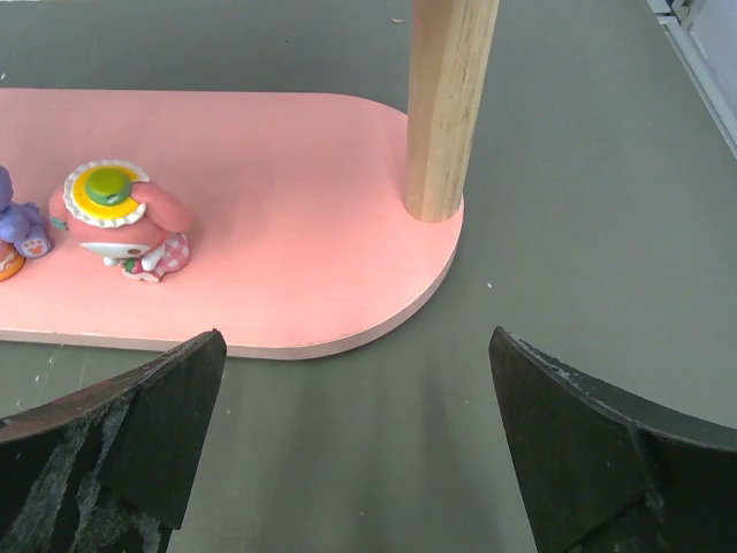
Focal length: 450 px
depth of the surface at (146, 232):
191 millimeters
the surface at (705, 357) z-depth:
223 millimeters
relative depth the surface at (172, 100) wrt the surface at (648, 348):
70 millimeters
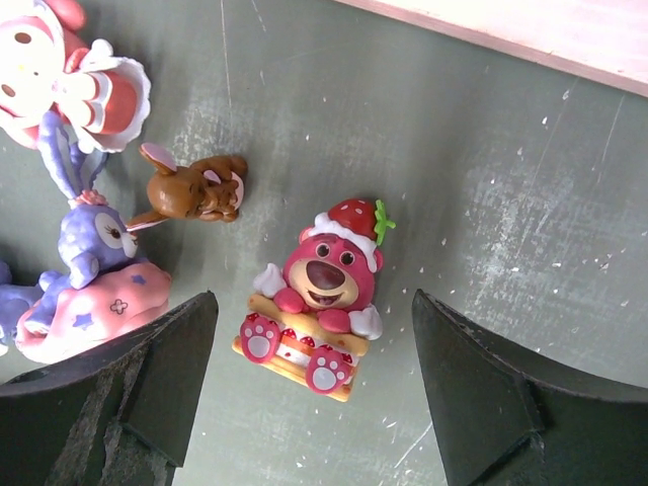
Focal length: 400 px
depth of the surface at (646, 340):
160 millimeters
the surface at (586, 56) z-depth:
116 millimeters
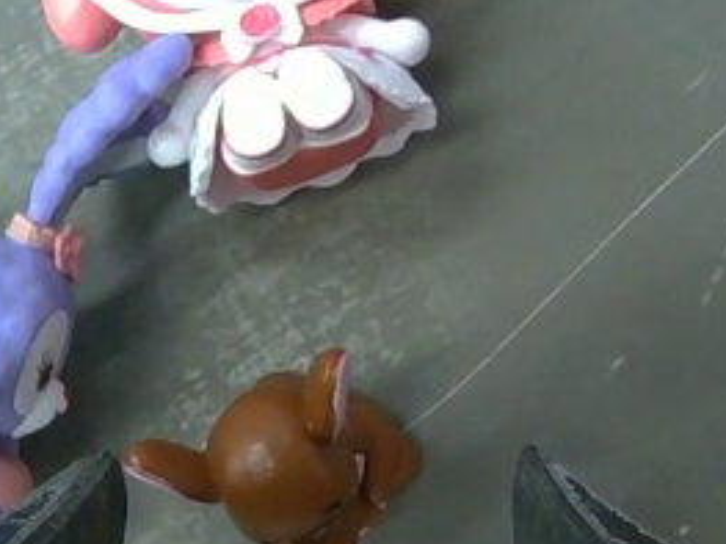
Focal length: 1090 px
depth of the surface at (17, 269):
151 millimeters
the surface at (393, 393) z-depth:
177 millimeters
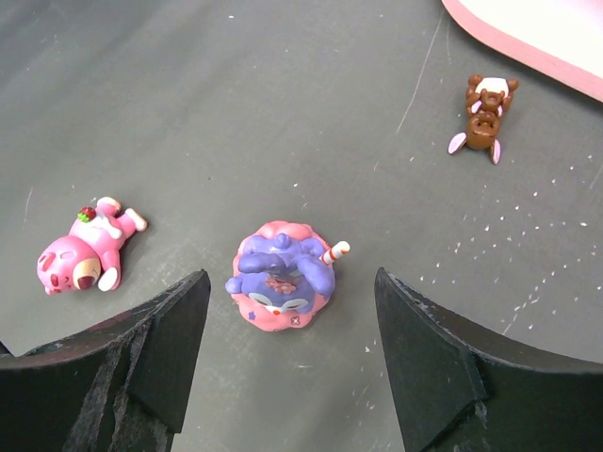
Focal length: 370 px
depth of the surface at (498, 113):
226 millimeters
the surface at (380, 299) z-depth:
140 millimeters
